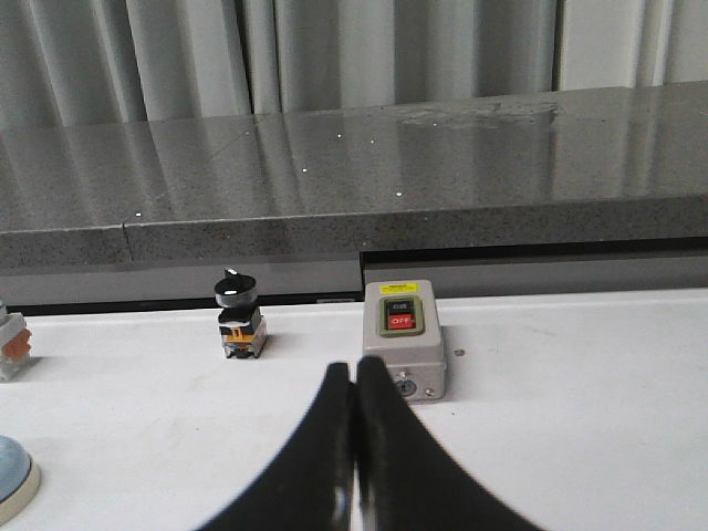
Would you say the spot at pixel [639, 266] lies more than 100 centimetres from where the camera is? No.
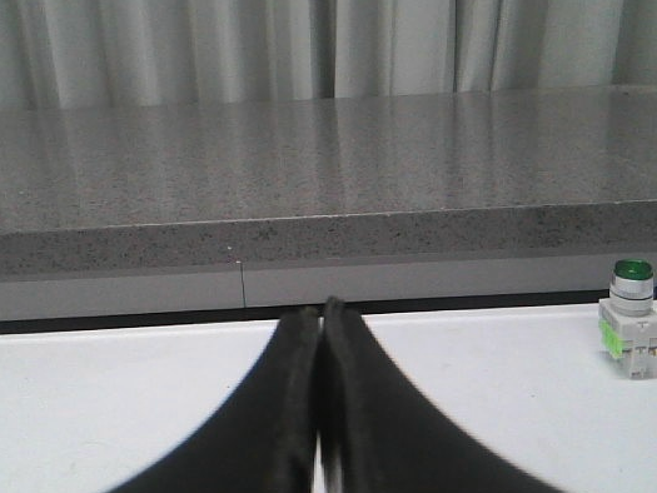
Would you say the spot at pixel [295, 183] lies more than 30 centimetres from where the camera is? Yes.
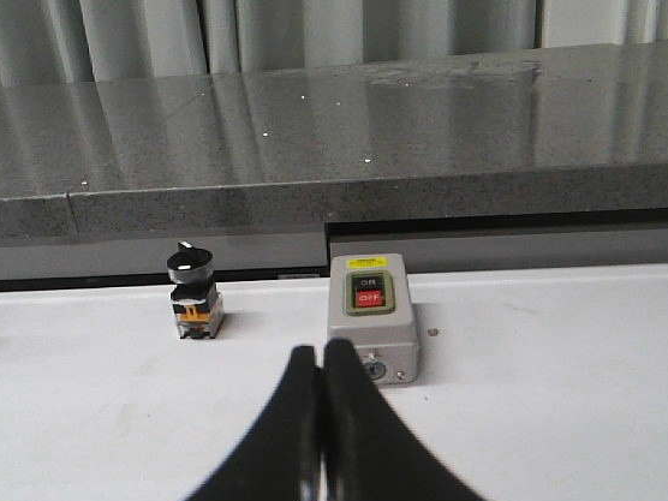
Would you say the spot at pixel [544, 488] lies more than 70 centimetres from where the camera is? No.
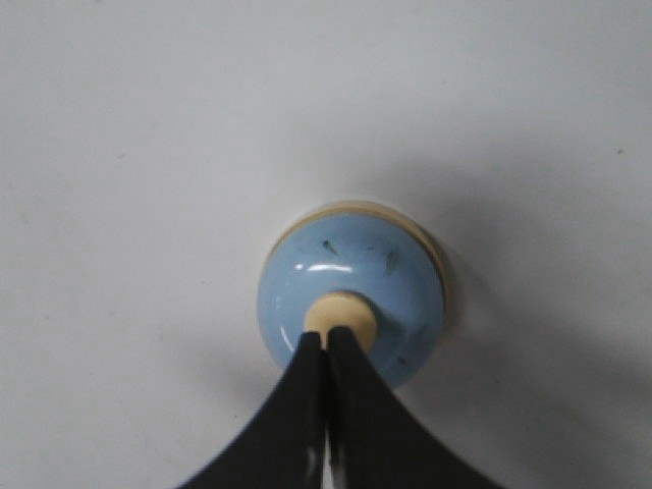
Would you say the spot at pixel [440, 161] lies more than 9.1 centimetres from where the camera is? Yes.
